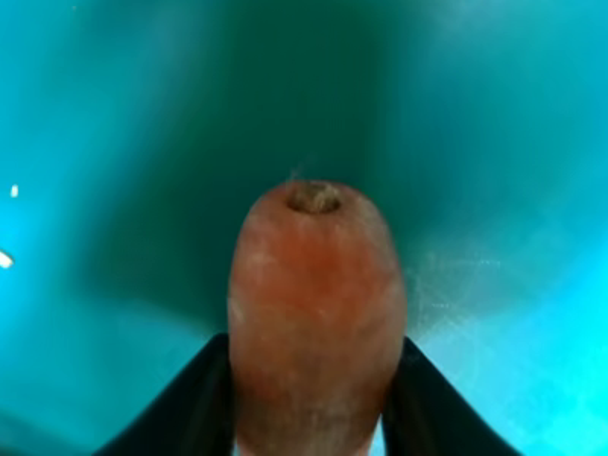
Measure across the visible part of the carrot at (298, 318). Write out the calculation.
Real size ≈ 2.8 cm
Endpoints: (228, 318), (405, 318)
Size in pixels = 405 - 228 = 177 px
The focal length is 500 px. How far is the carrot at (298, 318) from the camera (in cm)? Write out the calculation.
Distance from the camera = focal length × real size / size in pixels = 500 × 2.8 / 177 = 7.9 cm
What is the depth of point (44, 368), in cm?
10.6
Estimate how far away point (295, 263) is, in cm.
7.3
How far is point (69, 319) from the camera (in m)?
0.102
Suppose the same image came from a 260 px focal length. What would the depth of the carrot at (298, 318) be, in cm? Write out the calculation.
Distance from the camera = focal length × real size / size in pixels = 260 × 2.8 / 177 = 4.1 cm
